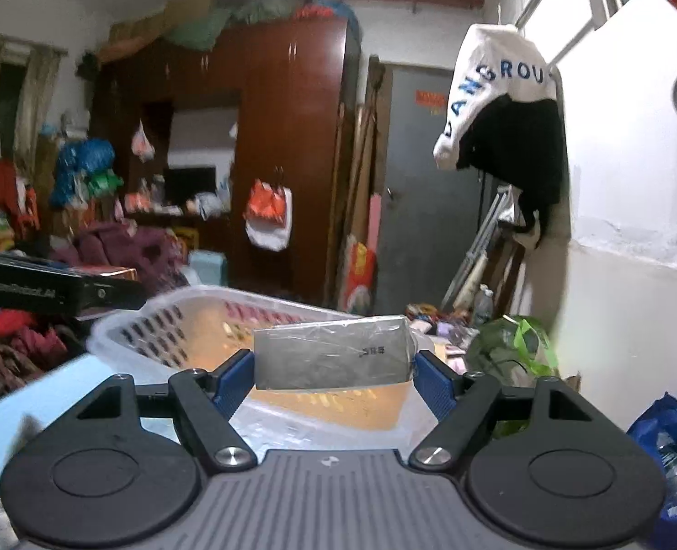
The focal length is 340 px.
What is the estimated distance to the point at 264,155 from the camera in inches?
92.36

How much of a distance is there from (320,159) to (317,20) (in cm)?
112.6

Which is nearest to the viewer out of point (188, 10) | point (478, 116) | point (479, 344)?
point (479, 344)

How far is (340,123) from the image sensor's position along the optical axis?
7.386ft

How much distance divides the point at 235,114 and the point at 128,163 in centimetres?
112.1

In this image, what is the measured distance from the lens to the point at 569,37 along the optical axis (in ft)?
2.557

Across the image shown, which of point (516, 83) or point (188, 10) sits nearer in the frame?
point (516, 83)

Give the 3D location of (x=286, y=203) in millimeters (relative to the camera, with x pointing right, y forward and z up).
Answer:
(-361, 2332, 502)

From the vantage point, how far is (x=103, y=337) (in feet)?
0.770

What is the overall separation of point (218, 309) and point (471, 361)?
0.652 metres

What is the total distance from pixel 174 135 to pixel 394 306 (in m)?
2.727

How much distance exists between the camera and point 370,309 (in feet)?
8.740

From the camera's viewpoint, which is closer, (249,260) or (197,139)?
(249,260)

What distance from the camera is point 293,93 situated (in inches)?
86.67

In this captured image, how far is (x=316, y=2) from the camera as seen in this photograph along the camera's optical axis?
2.142m

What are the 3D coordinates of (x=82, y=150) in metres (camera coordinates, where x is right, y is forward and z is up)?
(-2.358, 2.328, 1.148)

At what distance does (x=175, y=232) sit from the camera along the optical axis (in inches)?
104.13

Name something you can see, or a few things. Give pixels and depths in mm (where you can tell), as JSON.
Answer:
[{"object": "light blue tabletop", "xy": [33, 390]}, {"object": "grey film-wrapped pack", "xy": [332, 354]}, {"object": "green bag", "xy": [517, 345], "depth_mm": 602}, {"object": "blue bag", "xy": [672, 450]}]
